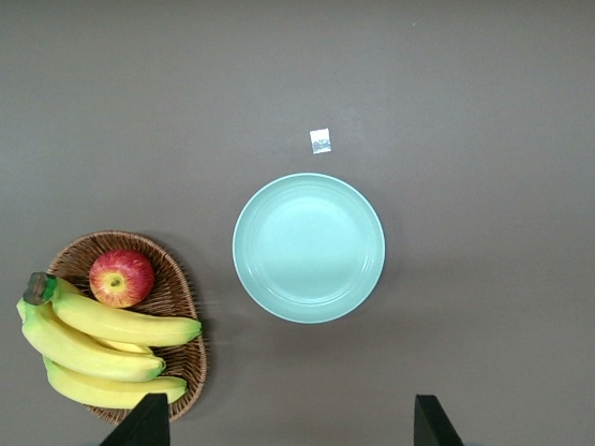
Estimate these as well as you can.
Depth estimate for the small pale scrap, please.
1. 10.1 cm
2. 31.1 cm
3. 17.7 cm
4. 54.4 cm
4
Depth estimate for the red-yellow apple, please.
1. 51.1 cm
2. 79.0 cm
1
Depth estimate for the plate at <308, 236>, please.
1. 29.1 cm
2. 107.2 cm
3. 55.8 cm
3
Determine whether the small pale scrap is positioned to the right of the gripper in the frame.
1. No
2. Yes
2
How far left or right should I steer the arm to line up with the red-yellow apple?
1. right: 23.5 cm
2. left: 23.5 cm
2
